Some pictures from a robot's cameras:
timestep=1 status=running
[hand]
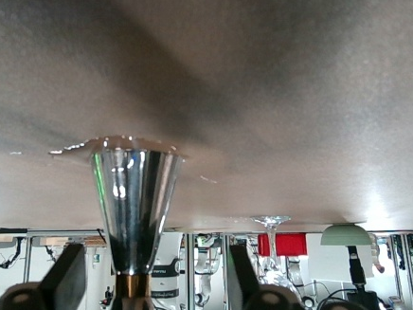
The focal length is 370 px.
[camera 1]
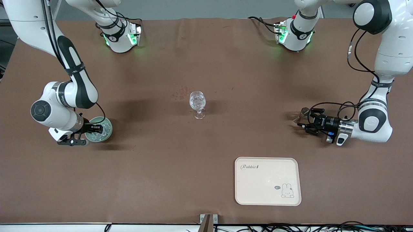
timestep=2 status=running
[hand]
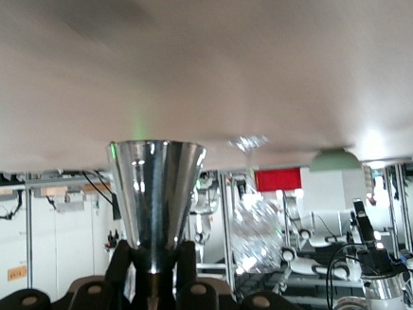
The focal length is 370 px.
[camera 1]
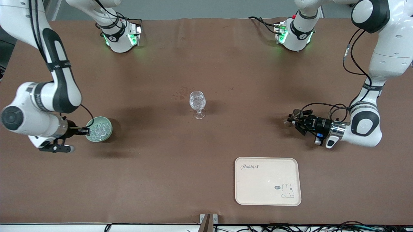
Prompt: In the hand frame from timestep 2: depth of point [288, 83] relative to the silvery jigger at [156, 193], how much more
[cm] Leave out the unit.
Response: 11.0

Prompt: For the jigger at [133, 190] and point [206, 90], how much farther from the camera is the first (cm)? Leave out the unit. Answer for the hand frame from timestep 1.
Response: 5.3

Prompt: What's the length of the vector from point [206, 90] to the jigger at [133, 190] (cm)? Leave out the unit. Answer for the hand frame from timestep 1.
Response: 6.7

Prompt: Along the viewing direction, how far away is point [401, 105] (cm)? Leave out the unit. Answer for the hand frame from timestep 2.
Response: 36.9

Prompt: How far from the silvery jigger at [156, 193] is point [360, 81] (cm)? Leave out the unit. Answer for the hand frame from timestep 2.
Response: 18.8

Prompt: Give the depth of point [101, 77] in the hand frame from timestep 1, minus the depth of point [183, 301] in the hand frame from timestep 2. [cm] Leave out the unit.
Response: -3.4

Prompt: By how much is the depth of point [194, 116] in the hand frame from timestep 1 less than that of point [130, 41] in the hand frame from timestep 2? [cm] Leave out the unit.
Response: 4.2

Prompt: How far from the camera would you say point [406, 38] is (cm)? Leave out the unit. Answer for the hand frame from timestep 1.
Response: 6.5

